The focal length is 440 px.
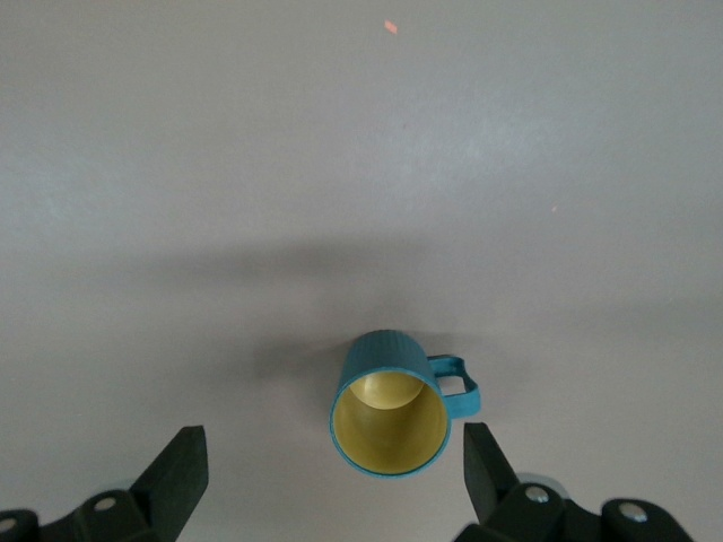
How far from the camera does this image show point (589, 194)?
35.3 centimetres

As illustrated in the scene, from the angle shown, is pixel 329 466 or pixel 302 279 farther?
pixel 329 466

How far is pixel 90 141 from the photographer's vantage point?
1.192 feet

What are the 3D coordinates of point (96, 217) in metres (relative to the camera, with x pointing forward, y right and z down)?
(0.374, -0.231, -0.048)

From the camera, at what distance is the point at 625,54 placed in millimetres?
334

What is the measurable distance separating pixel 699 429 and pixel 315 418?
0.341 m

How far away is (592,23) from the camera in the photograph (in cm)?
33.1

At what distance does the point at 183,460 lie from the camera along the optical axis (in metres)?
0.130

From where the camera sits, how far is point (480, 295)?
14.60 inches

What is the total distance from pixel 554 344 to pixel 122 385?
0.389 m

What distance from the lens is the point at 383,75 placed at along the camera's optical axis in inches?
13.55

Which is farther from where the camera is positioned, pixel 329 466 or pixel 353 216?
pixel 329 466

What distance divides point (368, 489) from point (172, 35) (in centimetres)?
42.8

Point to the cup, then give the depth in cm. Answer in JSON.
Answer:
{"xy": [390, 416], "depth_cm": 37.4}

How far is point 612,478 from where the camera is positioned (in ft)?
1.294

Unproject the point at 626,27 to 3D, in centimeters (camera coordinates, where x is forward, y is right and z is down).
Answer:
(33.1, 20.0, -18.7)

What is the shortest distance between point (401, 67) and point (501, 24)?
0.082m

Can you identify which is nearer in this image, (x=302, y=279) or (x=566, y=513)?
(x=566, y=513)
